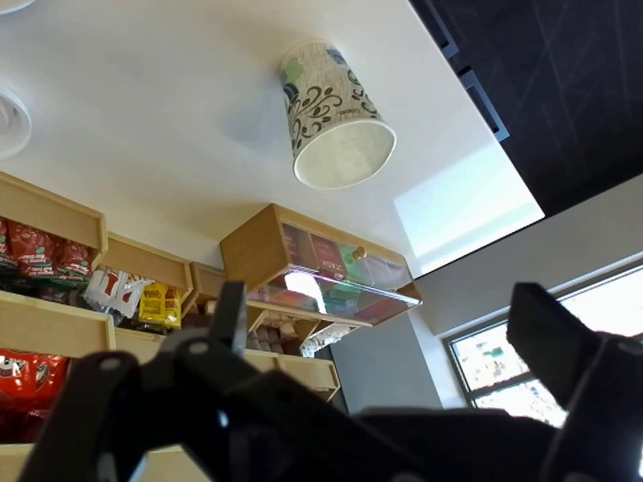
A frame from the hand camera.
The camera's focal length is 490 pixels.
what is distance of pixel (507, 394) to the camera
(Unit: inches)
Approx. 120.4 in.
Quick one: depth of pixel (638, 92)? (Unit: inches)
Approx. 87.8 in.
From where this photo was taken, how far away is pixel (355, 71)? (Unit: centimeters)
Approx. 48.6 cm.
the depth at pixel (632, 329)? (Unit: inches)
Approx. 110.5 in.
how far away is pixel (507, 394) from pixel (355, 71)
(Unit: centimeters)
Approx. 299.5 cm.
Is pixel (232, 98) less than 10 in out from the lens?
No.
